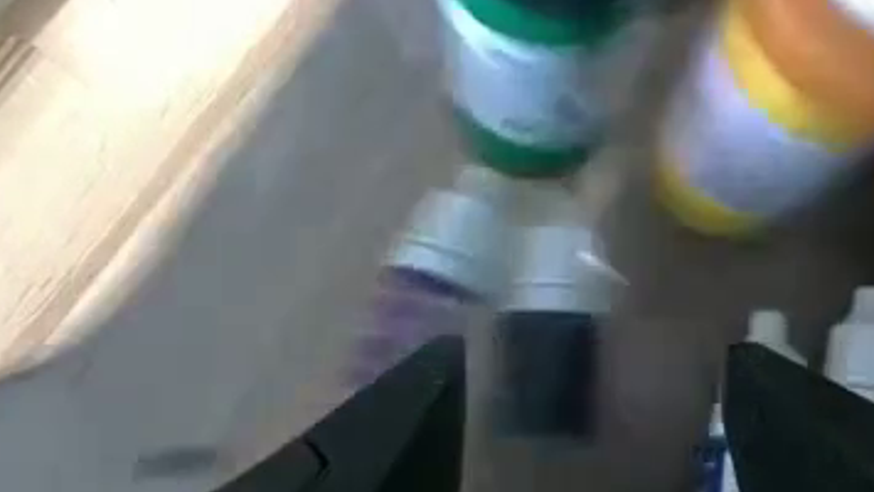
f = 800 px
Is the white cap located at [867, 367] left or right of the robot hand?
Right, I think.
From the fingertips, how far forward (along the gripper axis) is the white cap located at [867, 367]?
Looks like 3.5 centimetres.
